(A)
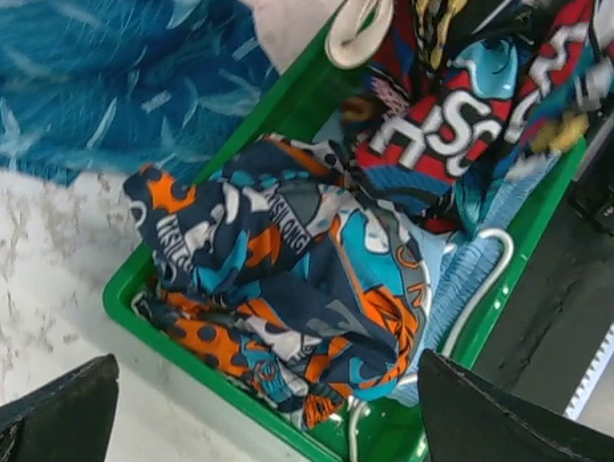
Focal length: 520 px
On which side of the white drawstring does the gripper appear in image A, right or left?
Left.
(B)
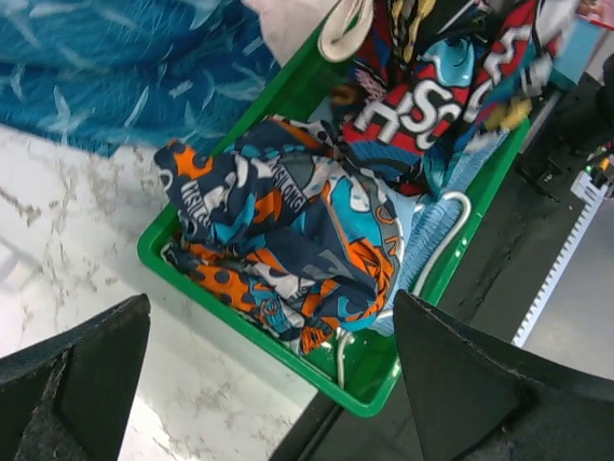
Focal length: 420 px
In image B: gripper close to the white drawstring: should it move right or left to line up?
Right.
